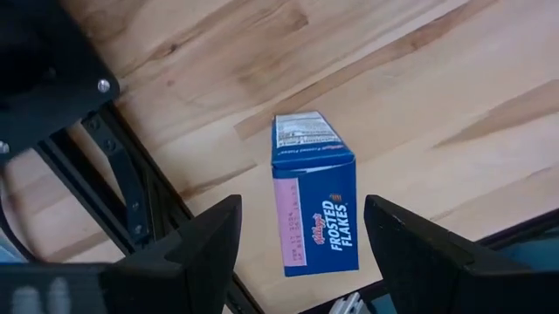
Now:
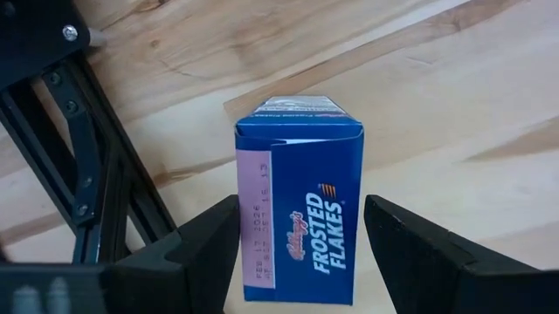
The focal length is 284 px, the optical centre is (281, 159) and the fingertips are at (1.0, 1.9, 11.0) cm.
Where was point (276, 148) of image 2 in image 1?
[300, 176]
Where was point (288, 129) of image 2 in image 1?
[307, 162]
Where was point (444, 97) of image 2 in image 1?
[412, 100]
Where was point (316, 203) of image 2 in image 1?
[329, 207]
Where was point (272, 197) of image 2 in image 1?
[300, 206]
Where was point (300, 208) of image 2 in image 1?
[319, 211]
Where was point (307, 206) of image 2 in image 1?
[323, 209]
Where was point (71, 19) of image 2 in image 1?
[103, 74]
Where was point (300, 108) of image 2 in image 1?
[308, 139]
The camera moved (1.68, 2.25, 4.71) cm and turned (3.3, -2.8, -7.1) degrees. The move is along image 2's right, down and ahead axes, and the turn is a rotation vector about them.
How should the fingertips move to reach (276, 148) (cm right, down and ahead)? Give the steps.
Match in image 1: (300, 176)
Lens distortion: small
Corrected for the turn = (300, 176) rotated by (-3.3, 2.8, 7.1) degrees = (311, 196)
Shift in y = 196 - 148 = 48 px
Pixels from centre = 196 - 159 = 37 px
Depth = (focal length * move down - pixels from centre * move ahead) / shift = (284 * 2.25 - 37 * 4.71) / 48 = (639 - 174.27) / 48 = 464.73 / 48 = 9.7 cm
Right of the camera = (x - centre x) * depth / focal length = (276 - 281) * 9.7 / 284 = -0.2 cm
Down from the camera = (y - centre y) * depth / focal length = (148 - 159) * 9.7 / 284 = -0.4 cm
From the fingertips = (right, down, depth) - fingertips = (-0.2, -0.4, 9.7) - (1.0, 1.9, 11.0) = (-1.2, -2.3, -1.3) cm
Would closing now pinch that exact spot? no
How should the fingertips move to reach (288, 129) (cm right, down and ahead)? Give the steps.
Match in image 1: (307, 162)
Lens distortion: small
Corrected for the turn = (307, 162) rotated by (-3.3, 2.8, 7.1) degrees = (320, 182)
Shift in y = 182 - 129 = 53 px
Pixels from centre = 182 - 159 = 23 px
Depth = (focal length * move down - pixels from centre * move ahead) / shift = (284 * 2.25 - 23 * 4.71) / 53 = (639 - 108.33) / 53 = 530.67 / 53 = 10.0 cm
Right of the camera = (x - centre x) * depth / focal length = (288 - 281) * 10.0 / 284 = 0.2 cm
Down from the camera = (y - centre y) * depth / focal length = (129 - 159) * 10.0 / 284 = -1.1 cm
From the fingertips = (right, down, depth) - fingertips = (0.2, -1.1, 10.0) - (1.0, 1.9, 11.0) = (-0.8, -3.0, -1.0) cm
Would closing now pinch that exact spot? no
